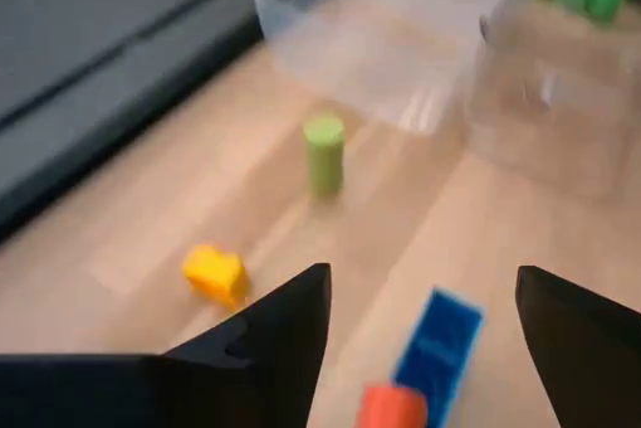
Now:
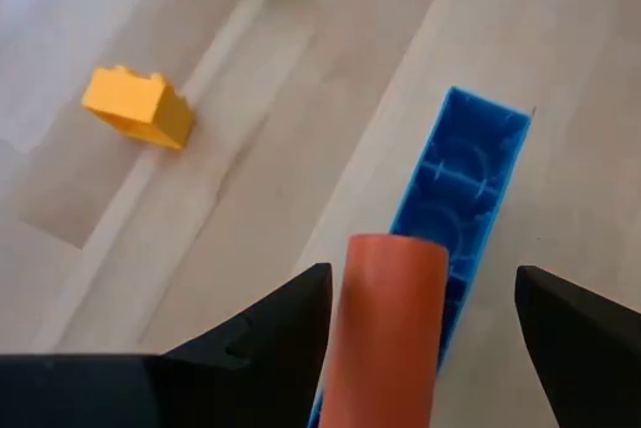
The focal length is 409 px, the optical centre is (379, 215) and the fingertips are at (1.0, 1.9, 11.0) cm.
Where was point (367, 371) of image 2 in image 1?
out of view
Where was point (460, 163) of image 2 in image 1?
[438, 339]
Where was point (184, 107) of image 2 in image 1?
[246, 277]
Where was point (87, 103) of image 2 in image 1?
[185, 271]
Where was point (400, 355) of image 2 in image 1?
out of view
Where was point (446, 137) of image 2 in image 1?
[430, 323]
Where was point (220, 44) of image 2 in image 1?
[275, 233]
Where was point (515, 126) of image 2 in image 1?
[475, 319]
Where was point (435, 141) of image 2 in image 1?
[422, 325]
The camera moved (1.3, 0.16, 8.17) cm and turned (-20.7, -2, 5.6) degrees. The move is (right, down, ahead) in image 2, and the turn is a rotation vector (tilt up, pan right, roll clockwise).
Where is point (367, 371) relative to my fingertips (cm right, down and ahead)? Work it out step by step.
Same point in image 1: out of view, so can't triangulate
Depth by eye ≈ 10.4 cm
Right of the camera = (x - centre x) × depth / focal length = (367 - 379) × 10.4 / 409 = -0.3 cm
Down from the camera = (y - centre y) × depth / focal length = (371 - 215) × 10.4 / 409 = 4.0 cm
From the fingertips = (right, down, depth) - fingertips = (-0.3, 4.0, 10.4) - (1.0, 1.9, 11.0) = (-1.3, 2.1, -0.6) cm
Would closing now pinch that exact spot? maybe
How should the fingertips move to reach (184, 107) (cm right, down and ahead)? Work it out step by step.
Same point in image 1: (246, 277)
Lens distortion: small
With the camera's turn undone = (246, 277) rotated by (20.7, 2, -5.6) degrees = (260, 140)
Shift in x = 260 - 184 = 76 px
Pixels from centre = 260 - 379 = -119 px
Depth = (focal length × move right - pixels from centre × move ahead) / shift = (409 × 1.3 - (-119) × 8.17) / 76 = (531.7 - (-972.23)) / 76 = 1503.93 / 76 = 19.8 cm
Right of the camera = (x - centre x) × depth / focal length = (184 - 379) × 19.8 / 409 = -9.4 cm
Down from the camera = (y - centre y) × depth / focal length = (107 - 215) × 19.8 / 409 = -5.2 cm
From the fingertips = (right, down, depth) - fingertips = (-9.4, -5.2, 19.8) - (1.0, 1.9, 11.0) = (-10.4, -7.1, 8.8) cm
Would closing now pinch that exact spot? no
